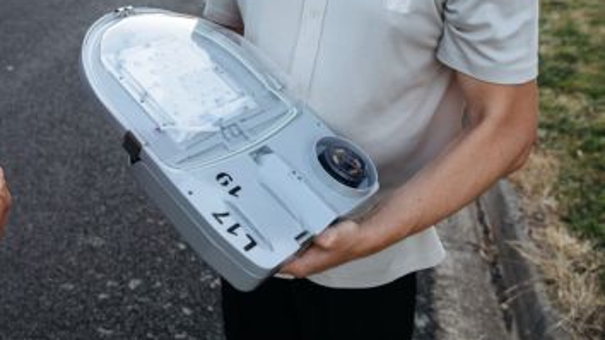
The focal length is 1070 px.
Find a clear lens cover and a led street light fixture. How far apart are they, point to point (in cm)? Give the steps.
Clear lens cover: at (187, 86), depth ≈ 155.9 cm
Led street light fixture: at (223, 140), depth ≈ 150.7 cm
Difference in the image plane ≈ 9.2 cm
Depth difference = 155.9 − 150.7 = 5.2 cm
Straight-line distance = √(difference in the image plane² + depth difference²) = √(9.2² + 5.2²) = 10.6 cm
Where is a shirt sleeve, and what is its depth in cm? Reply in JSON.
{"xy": [494, 2], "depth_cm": 155.2}
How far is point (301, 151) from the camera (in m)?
1.527
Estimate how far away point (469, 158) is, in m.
1.589
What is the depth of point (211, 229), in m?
1.403
